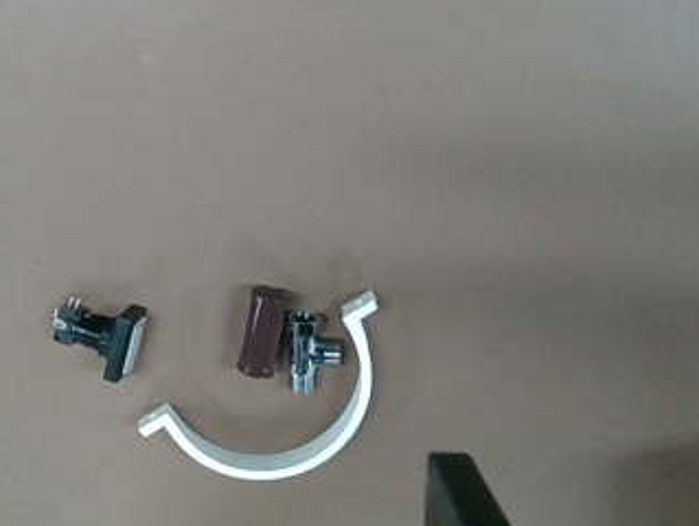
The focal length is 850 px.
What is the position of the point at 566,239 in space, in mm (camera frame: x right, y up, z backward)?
(153, 18, -639)

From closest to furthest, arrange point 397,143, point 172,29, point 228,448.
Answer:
1. point 172,29
2. point 397,143
3. point 228,448

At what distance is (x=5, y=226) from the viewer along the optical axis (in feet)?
1.967

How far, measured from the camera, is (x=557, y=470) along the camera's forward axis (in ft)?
2.267

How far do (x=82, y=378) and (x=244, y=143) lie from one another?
22.0 cm

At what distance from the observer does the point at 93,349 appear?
2.073 feet

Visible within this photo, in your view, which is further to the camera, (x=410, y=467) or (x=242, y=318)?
(x=410, y=467)

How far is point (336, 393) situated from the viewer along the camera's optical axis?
658 mm

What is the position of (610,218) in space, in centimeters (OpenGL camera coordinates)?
(18.3, 3.4, -63.7)

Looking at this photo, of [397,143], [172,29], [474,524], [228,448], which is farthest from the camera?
[228,448]

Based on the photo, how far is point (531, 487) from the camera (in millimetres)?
693

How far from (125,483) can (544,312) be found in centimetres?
34.4

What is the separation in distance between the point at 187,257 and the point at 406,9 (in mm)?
235

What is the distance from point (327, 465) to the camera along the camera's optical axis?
675 mm

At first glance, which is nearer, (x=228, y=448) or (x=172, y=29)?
(x=172, y=29)

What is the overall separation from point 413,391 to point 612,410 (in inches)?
5.89

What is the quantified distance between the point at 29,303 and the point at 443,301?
12.13 inches

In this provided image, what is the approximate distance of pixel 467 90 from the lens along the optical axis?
1.975ft

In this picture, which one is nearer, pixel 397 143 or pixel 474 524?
pixel 474 524

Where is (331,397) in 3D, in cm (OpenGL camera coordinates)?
(-1.5, -10.1, -65.9)

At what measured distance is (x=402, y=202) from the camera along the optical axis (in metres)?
0.621

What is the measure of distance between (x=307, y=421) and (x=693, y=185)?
0.327 meters

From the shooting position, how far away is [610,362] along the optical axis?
26.35 inches
